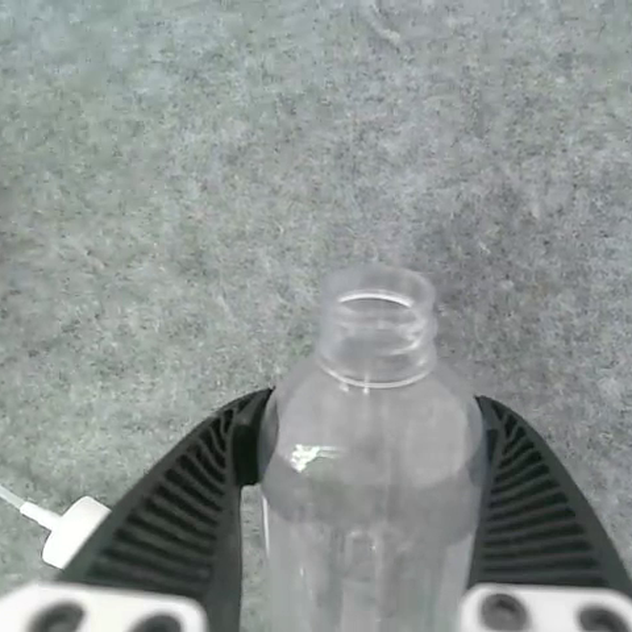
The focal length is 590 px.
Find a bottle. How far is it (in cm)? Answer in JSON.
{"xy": [346, 487], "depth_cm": 11.3}
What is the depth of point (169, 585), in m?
0.083
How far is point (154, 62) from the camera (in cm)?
25.5
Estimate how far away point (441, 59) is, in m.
0.256
